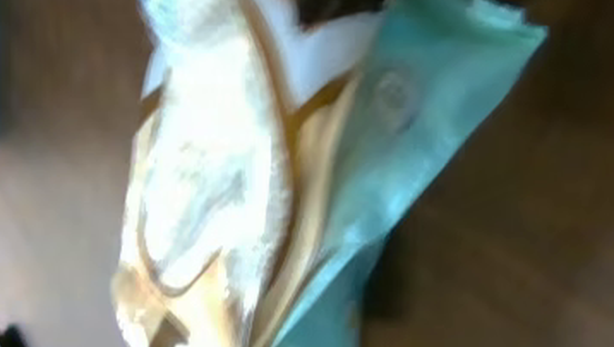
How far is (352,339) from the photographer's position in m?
0.155

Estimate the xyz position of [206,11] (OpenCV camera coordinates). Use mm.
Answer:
(-26, -42, 144)

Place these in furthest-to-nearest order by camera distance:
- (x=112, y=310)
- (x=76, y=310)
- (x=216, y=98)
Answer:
1. (x=76, y=310)
2. (x=112, y=310)
3. (x=216, y=98)

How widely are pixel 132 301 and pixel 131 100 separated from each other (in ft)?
0.321

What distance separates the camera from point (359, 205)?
0.119 metres

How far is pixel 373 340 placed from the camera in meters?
0.175

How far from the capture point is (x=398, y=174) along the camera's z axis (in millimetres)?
115

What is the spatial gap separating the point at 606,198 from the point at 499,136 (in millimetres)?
28

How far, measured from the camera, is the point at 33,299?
44.6 cm

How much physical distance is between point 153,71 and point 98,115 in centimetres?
8.6

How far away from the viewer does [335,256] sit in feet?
0.407

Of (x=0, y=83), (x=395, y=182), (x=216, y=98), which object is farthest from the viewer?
(x=0, y=83)

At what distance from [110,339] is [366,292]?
0.219 metres

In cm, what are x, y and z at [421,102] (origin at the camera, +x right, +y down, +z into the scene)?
(2.2, -1.4, 10.9)

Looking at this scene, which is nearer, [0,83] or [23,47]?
[23,47]

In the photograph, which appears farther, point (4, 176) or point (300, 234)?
point (4, 176)

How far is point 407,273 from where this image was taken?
0.531ft

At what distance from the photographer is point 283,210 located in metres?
0.126

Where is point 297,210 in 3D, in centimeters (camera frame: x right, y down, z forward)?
(-0.2, 0.8, 12.4)

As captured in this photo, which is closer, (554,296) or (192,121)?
(554,296)

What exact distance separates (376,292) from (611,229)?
72 millimetres

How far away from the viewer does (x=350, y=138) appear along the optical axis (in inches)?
4.51

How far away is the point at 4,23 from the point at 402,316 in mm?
380
